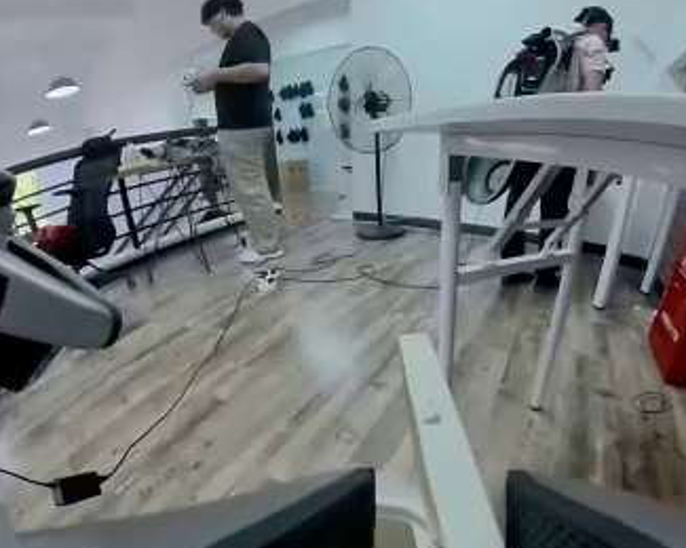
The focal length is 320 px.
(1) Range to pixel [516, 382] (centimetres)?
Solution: Roughly 89 cm from the viewpoint.
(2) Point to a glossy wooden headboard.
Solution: I can't tell, because I don't see any glossy wooden headboard.
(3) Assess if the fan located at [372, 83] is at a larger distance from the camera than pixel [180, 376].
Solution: yes
